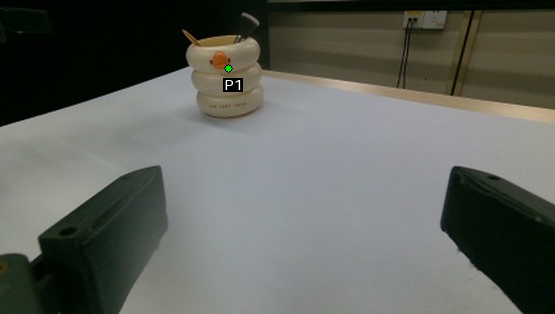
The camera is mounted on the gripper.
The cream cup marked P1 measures 97 millimeters across.
